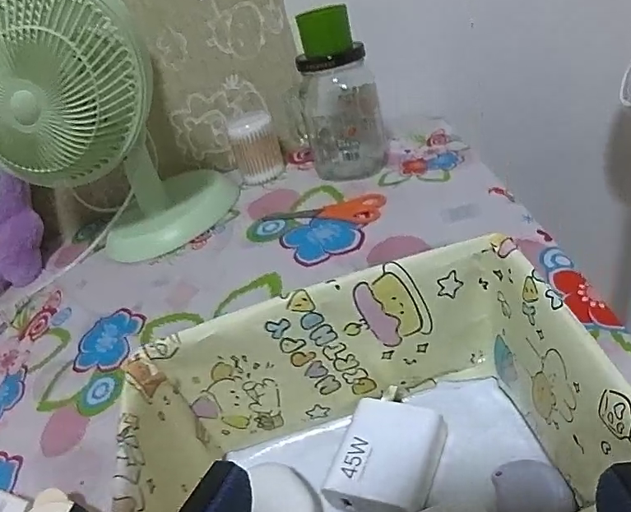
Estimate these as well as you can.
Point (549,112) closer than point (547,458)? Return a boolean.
false
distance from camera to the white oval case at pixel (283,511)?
8.8 in, roughly.
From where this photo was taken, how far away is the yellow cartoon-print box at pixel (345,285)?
I'd estimate 9.3 in.
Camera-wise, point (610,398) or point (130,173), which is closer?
Point (610,398) sits closer.
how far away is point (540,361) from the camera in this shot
Point (540,361) sits about 8.0 in away.
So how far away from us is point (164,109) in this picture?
I'd say 24.7 in.
